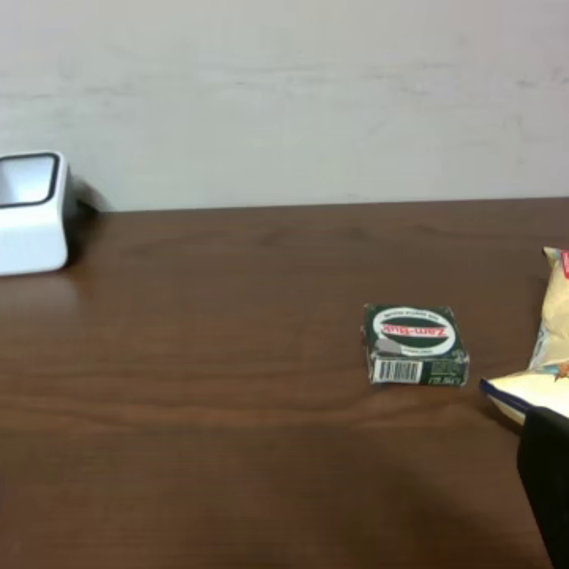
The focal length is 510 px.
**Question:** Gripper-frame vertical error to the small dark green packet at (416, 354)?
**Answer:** down: 113 millimeters

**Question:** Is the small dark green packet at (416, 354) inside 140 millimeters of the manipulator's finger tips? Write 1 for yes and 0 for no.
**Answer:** 0

